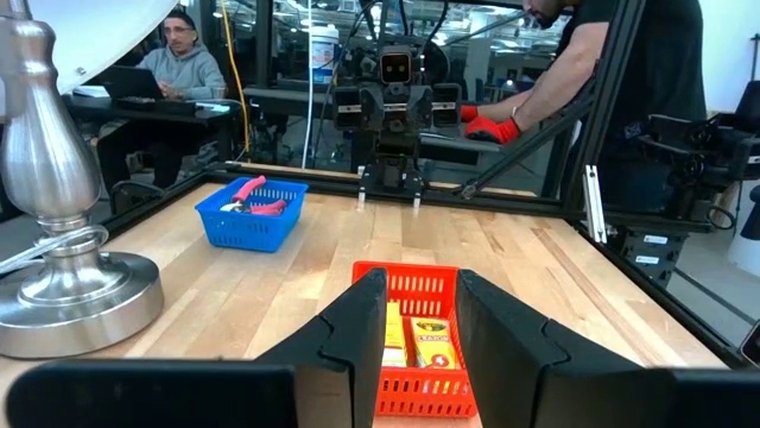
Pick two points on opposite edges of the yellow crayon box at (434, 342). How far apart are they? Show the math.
True size ≈ 3.4 cm
Endpoints: (415, 345), (451, 340)
Apparent size = sqrt((451 - 415)^2 + (345 - 340)^2) = 36 px
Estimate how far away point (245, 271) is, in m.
0.471
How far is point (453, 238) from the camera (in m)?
0.635
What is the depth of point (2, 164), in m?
0.285
